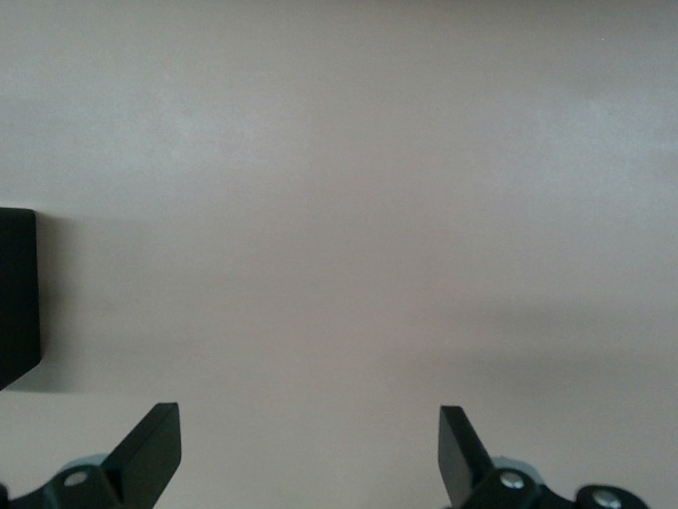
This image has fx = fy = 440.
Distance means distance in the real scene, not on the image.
Distance (the point at (256,402), the point at (145,337)): 180 millimetres.
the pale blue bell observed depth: No pale blue bell in view.
box visible: Yes.
